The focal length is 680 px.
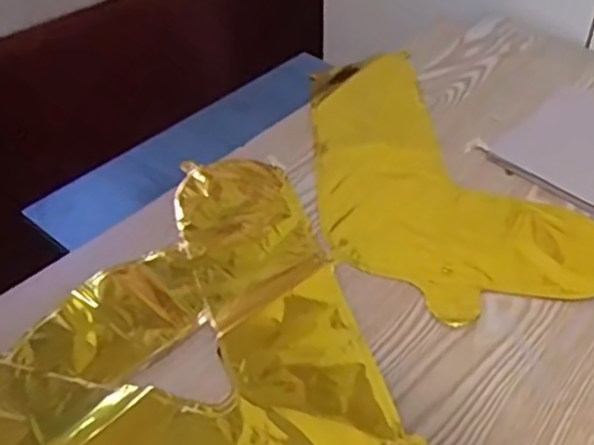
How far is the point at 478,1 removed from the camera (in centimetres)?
133.7

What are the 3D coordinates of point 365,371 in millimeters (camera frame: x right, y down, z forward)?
(48, 104, 474)

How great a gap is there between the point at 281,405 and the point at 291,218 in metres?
0.187

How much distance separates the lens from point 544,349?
1.620ft

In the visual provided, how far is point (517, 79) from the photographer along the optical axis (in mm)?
767

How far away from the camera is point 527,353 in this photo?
491 mm

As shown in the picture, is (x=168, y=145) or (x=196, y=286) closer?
(x=196, y=286)

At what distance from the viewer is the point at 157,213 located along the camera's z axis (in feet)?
2.002

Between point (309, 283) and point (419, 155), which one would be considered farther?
point (419, 155)

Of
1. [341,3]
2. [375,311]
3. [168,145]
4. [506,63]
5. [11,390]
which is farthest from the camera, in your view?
[341,3]

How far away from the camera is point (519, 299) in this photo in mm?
528

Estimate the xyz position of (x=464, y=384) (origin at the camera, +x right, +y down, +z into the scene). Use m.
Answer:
(0.118, 0.114, 0.474)

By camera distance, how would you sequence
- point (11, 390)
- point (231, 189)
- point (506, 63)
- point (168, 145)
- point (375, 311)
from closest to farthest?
point (11, 390), point (375, 311), point (231, 189), point (168, 145), point (506, 63)

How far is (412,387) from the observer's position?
0.473 meters

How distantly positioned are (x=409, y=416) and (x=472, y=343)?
0.080 m

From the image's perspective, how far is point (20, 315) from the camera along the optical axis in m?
0.556

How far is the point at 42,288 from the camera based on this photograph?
561 mm

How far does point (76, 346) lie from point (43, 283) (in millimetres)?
86

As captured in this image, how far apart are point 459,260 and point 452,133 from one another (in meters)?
0.178

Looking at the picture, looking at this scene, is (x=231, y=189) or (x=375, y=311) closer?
(x=375, y=311)

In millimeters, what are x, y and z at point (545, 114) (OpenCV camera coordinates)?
(267, -115, 719)

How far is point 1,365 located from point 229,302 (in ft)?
0.542

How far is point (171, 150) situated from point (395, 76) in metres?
0.265
